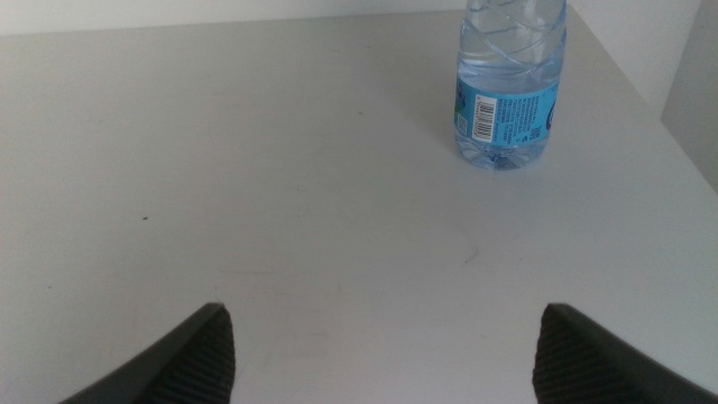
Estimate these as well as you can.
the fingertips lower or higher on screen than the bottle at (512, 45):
lower
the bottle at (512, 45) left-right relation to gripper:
right
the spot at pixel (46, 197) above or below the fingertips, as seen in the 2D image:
above
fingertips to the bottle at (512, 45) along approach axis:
213 millimeters
